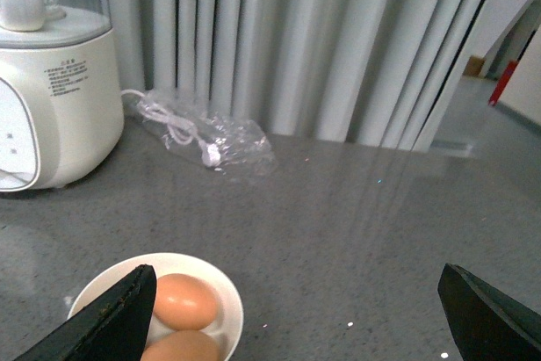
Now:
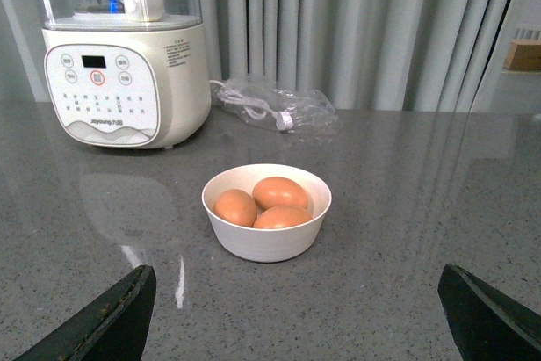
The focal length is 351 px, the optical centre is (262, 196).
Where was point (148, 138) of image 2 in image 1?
[25, 183]
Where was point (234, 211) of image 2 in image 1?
hidden
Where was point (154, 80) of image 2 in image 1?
[27, 114]
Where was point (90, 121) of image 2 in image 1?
out of view
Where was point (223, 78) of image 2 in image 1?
[145, 87]
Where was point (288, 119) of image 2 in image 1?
[215, 155]
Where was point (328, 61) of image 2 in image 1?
[269, 79]
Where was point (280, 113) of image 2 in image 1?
[207, 147]
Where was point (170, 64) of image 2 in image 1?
[55, 92]
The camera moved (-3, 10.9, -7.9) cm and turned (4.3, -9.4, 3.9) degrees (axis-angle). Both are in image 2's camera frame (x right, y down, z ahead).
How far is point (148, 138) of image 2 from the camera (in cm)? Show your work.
Match in image 1: (25, 183)
Lens distortion: small
Without the rotation = (25, 183) rotated by (-4.3, 9.4, -3.9) degrees = (101, 222)
Disparity in y = 222 - 138 = 84 px
Pixels from centre = 222 - 196 = 26 px
Depth = (focal length * move down - pixels from centre * move ahead) / disparity = (351 * 10.9 - 26 * (-7.9)) / 84 = (3825.9 - (-205.4)) / 84 = 4031.3 / 84 = 48.0 cm
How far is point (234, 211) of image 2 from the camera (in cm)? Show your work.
Match in image 1: hidden, so can't triangulate
Estimated depth: about 31.6 cm
